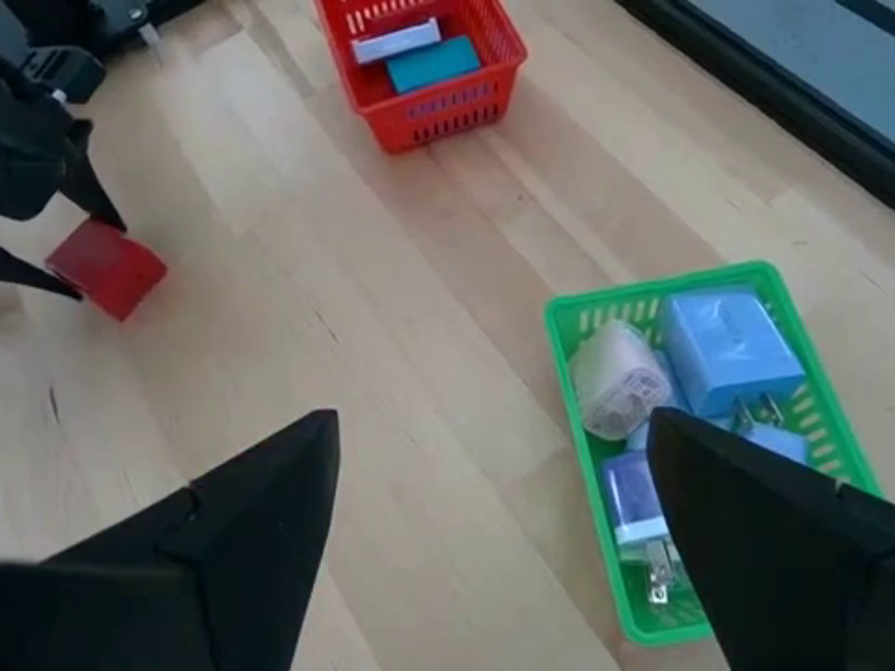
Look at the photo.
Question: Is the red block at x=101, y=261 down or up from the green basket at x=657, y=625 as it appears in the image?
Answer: up

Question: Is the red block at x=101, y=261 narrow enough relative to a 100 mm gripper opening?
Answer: yes

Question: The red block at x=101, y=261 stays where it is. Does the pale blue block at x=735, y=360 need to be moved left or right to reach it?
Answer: left

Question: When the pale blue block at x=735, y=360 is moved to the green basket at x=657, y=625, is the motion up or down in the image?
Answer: down

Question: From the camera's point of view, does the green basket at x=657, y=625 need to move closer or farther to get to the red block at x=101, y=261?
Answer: farther

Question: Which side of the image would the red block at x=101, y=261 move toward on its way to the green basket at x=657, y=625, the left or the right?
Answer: right

